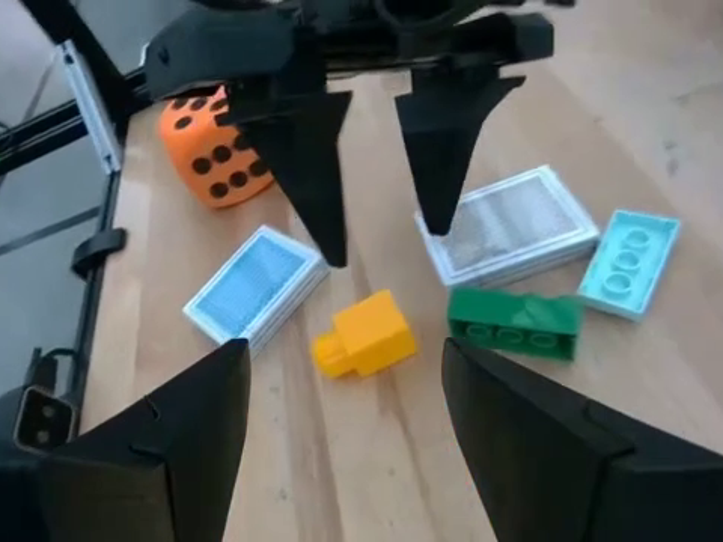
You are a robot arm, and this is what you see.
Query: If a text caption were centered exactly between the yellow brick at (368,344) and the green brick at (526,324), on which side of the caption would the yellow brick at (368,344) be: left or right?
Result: Left.
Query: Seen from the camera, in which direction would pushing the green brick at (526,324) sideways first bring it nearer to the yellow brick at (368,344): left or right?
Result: Left.
